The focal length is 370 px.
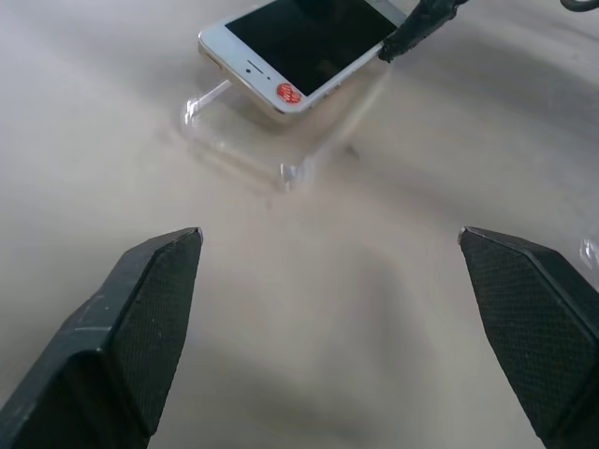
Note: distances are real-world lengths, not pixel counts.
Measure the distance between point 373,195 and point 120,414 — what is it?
117 mm

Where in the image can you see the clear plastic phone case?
(254, 140)

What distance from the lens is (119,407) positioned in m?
0.060

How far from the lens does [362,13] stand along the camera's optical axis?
19.9cm

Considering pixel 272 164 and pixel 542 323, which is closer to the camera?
pixel 542 323

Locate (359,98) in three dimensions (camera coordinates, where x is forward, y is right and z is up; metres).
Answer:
(0.184, 0.030, 0.064)

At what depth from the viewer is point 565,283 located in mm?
66

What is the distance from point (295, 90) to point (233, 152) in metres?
0.039

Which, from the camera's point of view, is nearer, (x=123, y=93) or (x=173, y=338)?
(x=173, y=338)

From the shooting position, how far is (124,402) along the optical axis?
0.197 feet

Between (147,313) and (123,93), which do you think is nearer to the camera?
(147,313)

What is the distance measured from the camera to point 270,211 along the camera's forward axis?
13.8 cm

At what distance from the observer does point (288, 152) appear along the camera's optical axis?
0.512 ft

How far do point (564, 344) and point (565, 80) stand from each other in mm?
240

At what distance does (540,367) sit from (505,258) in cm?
2.3

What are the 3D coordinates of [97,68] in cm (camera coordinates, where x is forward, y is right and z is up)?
(15.7, -8.7, 6.8)

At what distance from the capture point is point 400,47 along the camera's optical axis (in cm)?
18.7

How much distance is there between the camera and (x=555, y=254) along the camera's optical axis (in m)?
0.071
